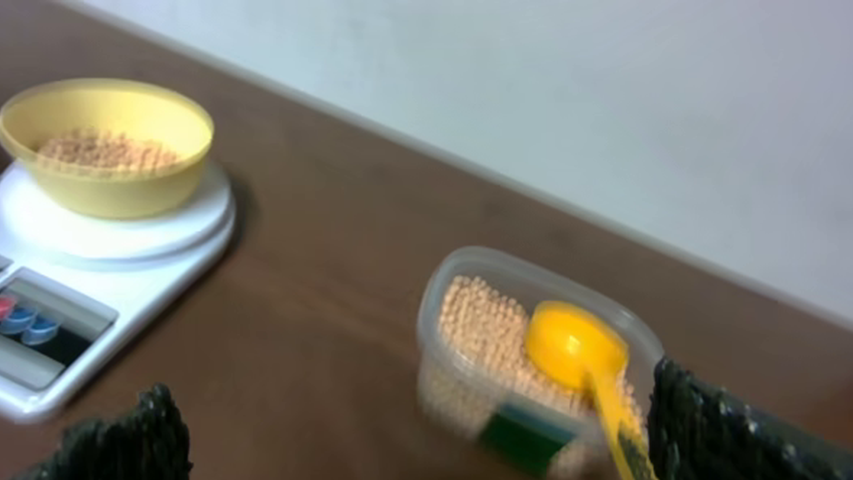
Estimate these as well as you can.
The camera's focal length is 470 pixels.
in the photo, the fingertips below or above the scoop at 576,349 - below
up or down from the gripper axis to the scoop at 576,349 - down
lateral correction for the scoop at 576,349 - 114 millimeters to the right
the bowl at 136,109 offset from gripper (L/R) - 198 millimeters to the left
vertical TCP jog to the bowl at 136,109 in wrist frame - 29 millimeters up
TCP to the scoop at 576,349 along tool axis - 189 millimeters
